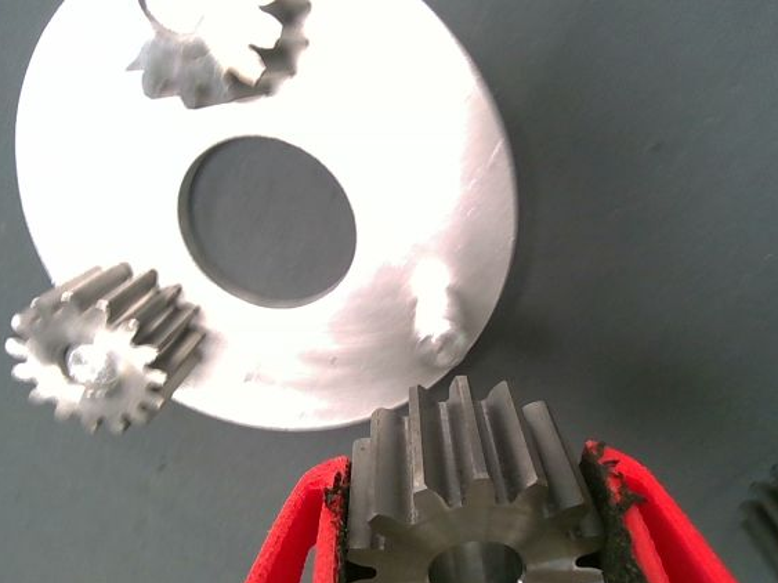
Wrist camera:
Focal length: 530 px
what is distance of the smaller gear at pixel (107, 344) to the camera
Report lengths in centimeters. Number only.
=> 13.5
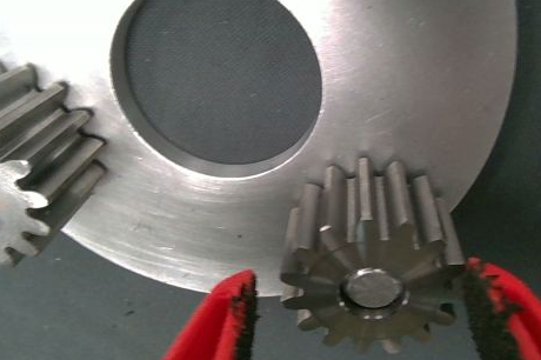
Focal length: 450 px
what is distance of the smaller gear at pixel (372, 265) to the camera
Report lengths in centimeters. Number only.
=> 9.5
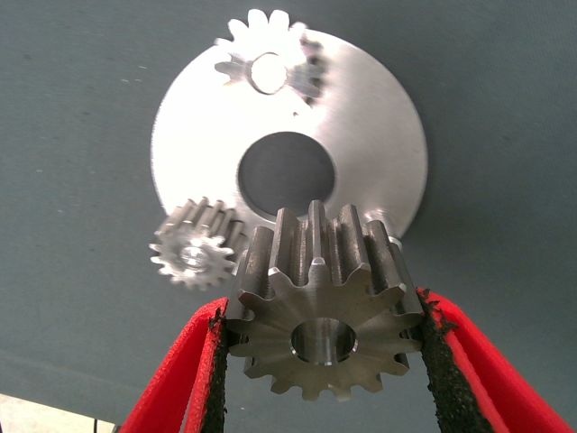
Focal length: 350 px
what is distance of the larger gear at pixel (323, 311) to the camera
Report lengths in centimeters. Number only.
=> 8.0
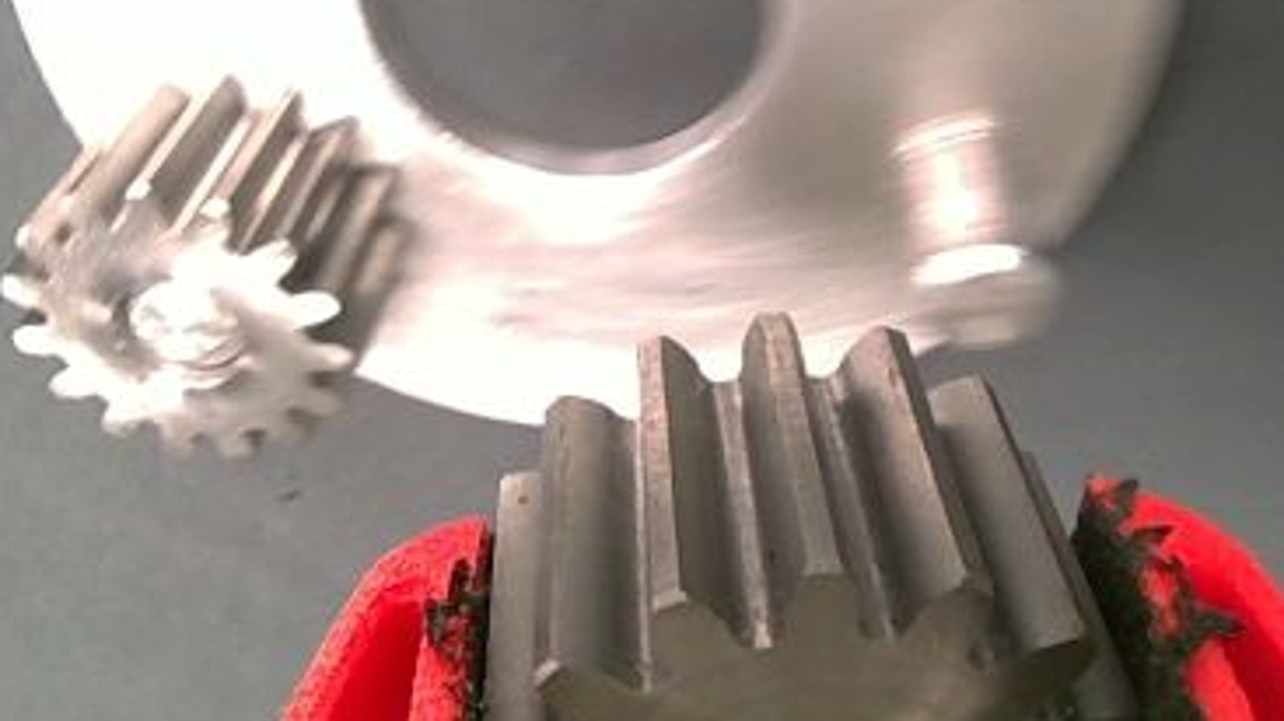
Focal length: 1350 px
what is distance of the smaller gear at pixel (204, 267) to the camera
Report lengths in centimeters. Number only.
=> 15.2
